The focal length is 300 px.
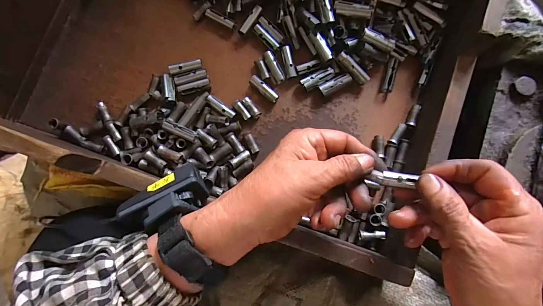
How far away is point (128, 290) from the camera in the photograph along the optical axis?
20.8cm

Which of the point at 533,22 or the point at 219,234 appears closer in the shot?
the point at 219,234

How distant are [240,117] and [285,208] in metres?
0.15

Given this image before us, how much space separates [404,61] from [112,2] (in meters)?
0.35

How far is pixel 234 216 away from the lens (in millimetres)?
214

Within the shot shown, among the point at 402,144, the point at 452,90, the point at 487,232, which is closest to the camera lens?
the point at 487,232

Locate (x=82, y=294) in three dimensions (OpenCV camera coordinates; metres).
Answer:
(-0.128, 0.096, 0.203)

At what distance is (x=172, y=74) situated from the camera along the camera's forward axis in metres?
0.33

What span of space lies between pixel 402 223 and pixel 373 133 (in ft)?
0.42

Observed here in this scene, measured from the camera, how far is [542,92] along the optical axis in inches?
11.35

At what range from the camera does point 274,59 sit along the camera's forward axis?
0.33 meters

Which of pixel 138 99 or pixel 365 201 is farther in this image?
pixel 138 99

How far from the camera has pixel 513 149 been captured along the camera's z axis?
279 mm

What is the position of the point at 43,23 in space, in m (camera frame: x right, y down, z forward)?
(-0.252, -0.143, 0.331)

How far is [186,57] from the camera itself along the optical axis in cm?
34.9

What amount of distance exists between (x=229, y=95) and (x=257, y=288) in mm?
210

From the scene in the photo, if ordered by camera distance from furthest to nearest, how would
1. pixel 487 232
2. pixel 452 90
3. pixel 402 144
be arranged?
pixel 402 144 > pixel 452 90 > pixel 487 232

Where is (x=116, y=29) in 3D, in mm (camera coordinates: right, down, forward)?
(-183, -145, 353)

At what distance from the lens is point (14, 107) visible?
0.33 meters

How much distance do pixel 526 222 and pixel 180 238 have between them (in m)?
0.23

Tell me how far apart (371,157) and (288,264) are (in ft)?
0.51

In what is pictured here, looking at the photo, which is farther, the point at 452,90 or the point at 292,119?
the point at 292,119

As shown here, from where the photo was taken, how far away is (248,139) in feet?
1.07
